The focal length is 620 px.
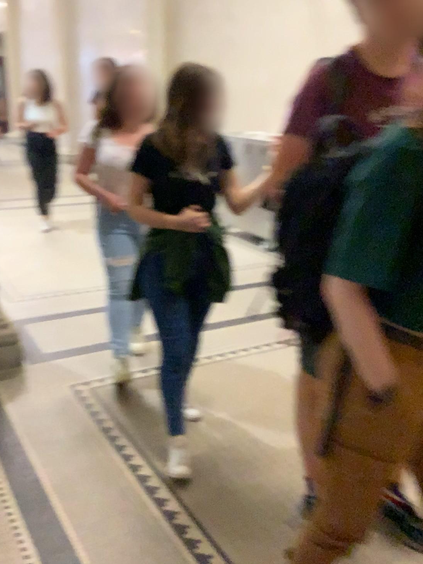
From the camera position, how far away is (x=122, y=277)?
3136 millimetres

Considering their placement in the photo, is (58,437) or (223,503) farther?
(58,437)

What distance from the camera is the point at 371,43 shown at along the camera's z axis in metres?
1.69

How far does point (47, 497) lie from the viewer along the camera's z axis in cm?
226

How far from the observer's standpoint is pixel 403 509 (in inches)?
82.1

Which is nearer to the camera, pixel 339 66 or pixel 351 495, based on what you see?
pixel 351 495

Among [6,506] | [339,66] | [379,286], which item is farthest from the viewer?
[6,506]

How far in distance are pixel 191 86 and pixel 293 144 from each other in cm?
64

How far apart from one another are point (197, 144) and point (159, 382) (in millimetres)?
942

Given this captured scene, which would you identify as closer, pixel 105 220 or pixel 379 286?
pixel 379 286

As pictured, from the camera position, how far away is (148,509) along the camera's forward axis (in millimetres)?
2213

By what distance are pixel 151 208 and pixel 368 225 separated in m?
1.38

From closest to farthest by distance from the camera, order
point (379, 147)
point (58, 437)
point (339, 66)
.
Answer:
1. point (379, 147)
2. point (339, 66)
3. point (58, 437)

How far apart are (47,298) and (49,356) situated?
93cm

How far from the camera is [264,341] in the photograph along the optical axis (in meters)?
3.72

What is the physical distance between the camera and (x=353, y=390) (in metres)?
1.26

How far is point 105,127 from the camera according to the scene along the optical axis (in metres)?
3.04

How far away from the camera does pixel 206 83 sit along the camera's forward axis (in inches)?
86.9

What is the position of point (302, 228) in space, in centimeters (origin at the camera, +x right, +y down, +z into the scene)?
(19, -11, 134)

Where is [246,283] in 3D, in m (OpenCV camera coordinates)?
(0.27, 0.01, 4.84)

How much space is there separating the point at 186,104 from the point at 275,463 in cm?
143

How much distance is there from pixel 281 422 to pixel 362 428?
5.26 ft

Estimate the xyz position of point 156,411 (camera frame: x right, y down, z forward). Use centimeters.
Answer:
(-25, 60, 287)
